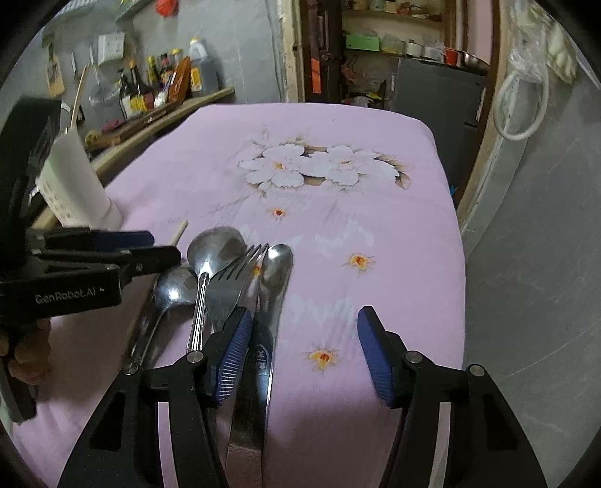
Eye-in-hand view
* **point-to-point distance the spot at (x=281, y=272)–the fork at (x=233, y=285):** 3.1 centimetres
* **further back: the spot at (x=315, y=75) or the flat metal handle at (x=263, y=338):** the spot at (x=315, y=75)
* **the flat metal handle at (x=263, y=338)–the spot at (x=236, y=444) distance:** 6.0 centimetres
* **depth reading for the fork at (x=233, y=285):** 12.5 centimetres
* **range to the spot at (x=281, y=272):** 14.0 centimetres
